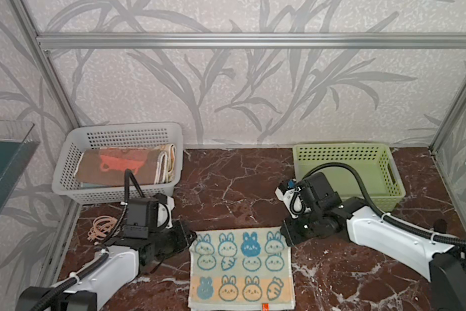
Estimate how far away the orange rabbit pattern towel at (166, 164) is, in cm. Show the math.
Opposite edges: (164, 183), (168, 144)
Physical span ≈ 12.3 cm
Span in pixels = sqrt((168 - 164)^2 + (183 - 144)^2) = 39 px
Focal length ≈ 370 px
Distance from the camera = focal length * physical span / span in pixels = 370 * 12.3 / 39 = 116.7 cm
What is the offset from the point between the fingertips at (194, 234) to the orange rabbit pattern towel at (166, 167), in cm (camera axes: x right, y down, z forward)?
-10.7, -17.7, 17.3
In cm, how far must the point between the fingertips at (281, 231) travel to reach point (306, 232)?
13.2
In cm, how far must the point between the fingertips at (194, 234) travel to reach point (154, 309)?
20.3
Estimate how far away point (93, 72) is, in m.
1.06
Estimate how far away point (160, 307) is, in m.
0.90
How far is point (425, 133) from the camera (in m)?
1.26
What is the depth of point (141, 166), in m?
1.11
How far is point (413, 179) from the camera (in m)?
1.17
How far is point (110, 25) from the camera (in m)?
0.96
